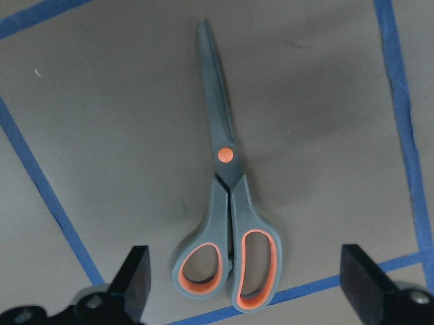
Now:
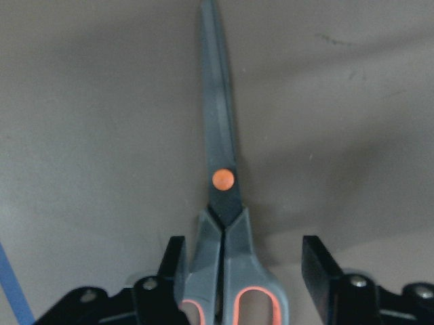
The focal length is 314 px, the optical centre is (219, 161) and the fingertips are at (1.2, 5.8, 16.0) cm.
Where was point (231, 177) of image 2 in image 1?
[231, 152]
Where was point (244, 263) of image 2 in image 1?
[246, 213]
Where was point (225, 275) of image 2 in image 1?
[233, 223]
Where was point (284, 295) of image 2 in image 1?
[277, 234]
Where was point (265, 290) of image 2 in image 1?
[263, 231]
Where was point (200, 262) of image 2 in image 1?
[214, 215]
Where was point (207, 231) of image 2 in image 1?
[216, 192]
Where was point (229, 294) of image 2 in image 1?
[237, 237]
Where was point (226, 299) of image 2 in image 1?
[235, 240]
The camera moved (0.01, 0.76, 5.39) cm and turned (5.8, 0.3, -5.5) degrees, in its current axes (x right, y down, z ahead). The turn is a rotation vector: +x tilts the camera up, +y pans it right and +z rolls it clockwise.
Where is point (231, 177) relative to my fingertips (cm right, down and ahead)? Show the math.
Same point in image 1: (231, 152)
Lens distortion: small
Without the rotation = (231, 152) rotated by (-5.8, -0.3, 5.5) degrees = (229, 185)
Parallax in y = 185 − 177 = 8 px, too small to triangulate
Estimated depth ≈ 15.1 cm
Right of the camera = (x − centre x) × depth ÷ focal length = (231 − 219) × 15.1 ÷ 314 = 0.6 cm
Down from the camera = (y − centre y) × depth ÷ focal length = (177 − 161) × 15.1 ÷ 314 = 0.8 cm
Offset = (right, down, depth) − fingertips = (0.6, 0.8, 15.1) − (1.2, 5.8, 16.0) = (-0.6, -5.0, -0.9) cm
Between the fingers? no
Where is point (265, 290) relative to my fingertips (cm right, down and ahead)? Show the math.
Same point in image 1: (263, 231)
Lens distortion: small
Without the rotation = (263, 231) rotated by (-5.8, -0.3, 5.5) degrees = (254, 269)
Parallax in y = 269 − 290 = -21 px
Pixels from centre = 269 − 161 = 108 px
Depth = (focal length × move down − pixels from centre × move ahead) ÷ parallax = (314 × 0.76 − 108 × 5.39) ÷ (-21) = (238.64 − 582.12) ÷ (-21) = -343.48 ÷ (-21) = 16.4 cm
Right of the camera = (x − centre x) × depth ÷ focal length = (265 − 219) × 16.4 ÷ 314 = 2.4 cm
Down from the camera = (y − centre y) × depth ÷ focal length = (290 − 161) × 16.4 ÷ 314 = 6.7 cm
Offset = (right, down, depth) − fingertips = (2.4, 6.7, 16.4) − (1.2, 5.8, 16.0) = (1.2, 0.9, 0.4) cm
Between the fingers? yes
